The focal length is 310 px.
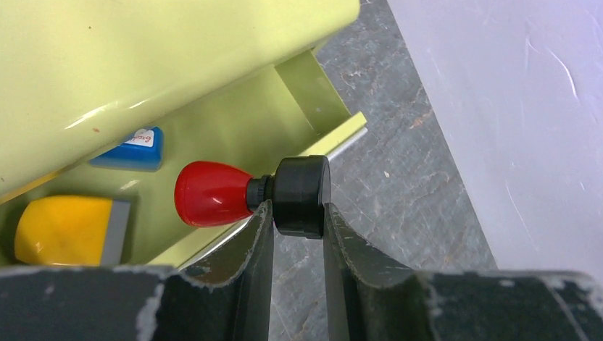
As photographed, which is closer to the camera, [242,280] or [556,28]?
[242,280]

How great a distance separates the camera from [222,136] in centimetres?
25.2

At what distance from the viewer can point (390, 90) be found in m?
0.47

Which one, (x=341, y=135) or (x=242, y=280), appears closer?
(x=242, y=280)

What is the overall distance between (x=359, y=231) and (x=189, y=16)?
1.027ft

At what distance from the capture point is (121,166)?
0.20 meters

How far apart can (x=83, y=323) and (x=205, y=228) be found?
15.2 cm

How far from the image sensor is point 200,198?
0.15m

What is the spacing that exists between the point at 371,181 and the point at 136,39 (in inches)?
13.16

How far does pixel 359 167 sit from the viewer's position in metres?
0.41

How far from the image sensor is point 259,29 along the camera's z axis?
0.17 m

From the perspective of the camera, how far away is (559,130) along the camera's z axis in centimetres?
41.4

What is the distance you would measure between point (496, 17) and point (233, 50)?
437mm

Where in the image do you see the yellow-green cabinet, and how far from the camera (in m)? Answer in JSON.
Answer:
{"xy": [137, 55], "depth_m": 0.138}

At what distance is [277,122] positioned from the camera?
27.9cm

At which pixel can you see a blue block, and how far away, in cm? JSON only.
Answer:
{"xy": [128, 155], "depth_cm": 18.2}

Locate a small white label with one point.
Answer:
(141, 136)

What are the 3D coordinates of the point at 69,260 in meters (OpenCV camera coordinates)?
(-0.131, 0.051, 0.175)

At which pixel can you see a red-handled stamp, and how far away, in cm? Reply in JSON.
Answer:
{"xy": [213, 192], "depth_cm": 15.3}

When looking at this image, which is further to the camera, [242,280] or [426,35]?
[426,35]

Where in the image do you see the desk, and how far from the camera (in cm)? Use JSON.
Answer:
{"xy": [398, 178], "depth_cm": 44.2}

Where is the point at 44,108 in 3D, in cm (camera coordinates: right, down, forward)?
(-9.9, -2.4, 12.0)
